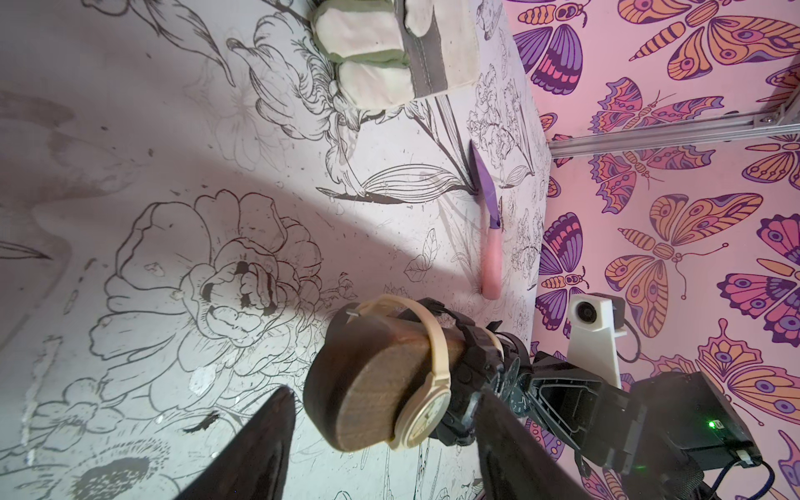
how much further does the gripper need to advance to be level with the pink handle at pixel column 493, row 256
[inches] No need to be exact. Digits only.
11
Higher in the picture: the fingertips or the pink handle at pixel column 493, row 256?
the pink handle at pixel column 493, row 256
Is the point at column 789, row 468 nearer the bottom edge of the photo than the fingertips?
yes
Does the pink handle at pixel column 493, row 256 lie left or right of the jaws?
right
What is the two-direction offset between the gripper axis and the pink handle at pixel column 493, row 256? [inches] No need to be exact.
6 to the right, 4 down
